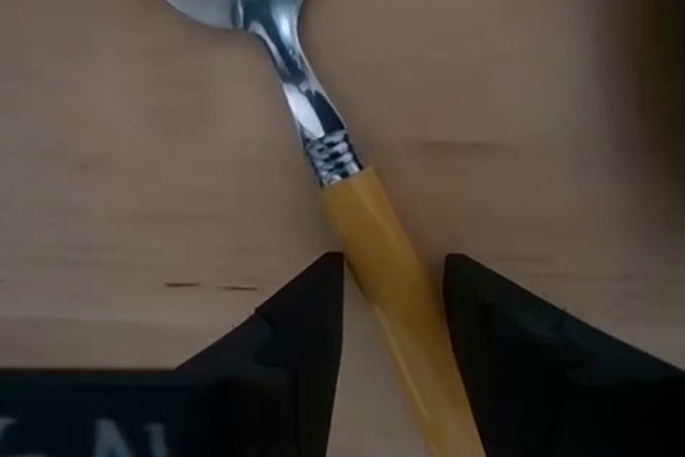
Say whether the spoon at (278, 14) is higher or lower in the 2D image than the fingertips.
higher
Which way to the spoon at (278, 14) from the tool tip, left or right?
left
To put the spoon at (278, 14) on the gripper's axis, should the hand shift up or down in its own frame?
up
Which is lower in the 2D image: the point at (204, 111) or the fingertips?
the fingertips
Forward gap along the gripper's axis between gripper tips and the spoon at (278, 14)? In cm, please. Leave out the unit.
1.7
